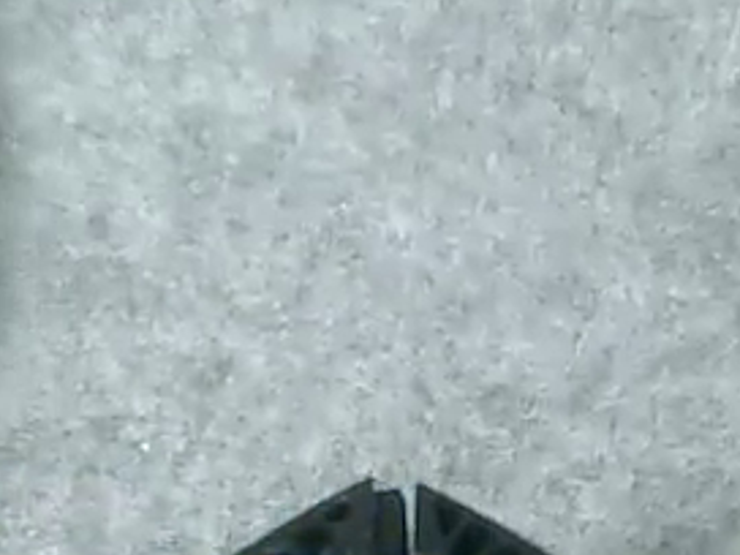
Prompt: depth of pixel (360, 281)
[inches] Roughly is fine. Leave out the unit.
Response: 7

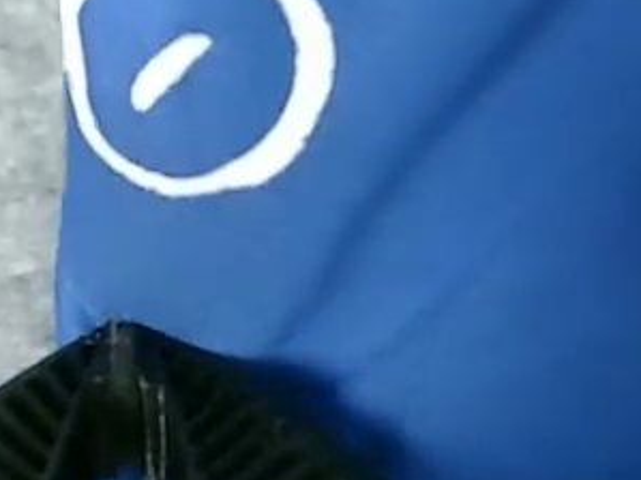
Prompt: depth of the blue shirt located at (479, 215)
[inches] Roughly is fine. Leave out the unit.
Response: 4

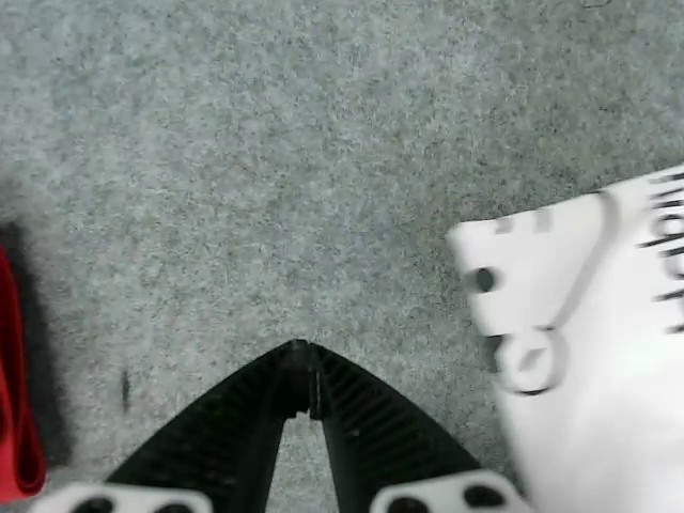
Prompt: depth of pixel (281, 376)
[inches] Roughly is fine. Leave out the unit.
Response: 4

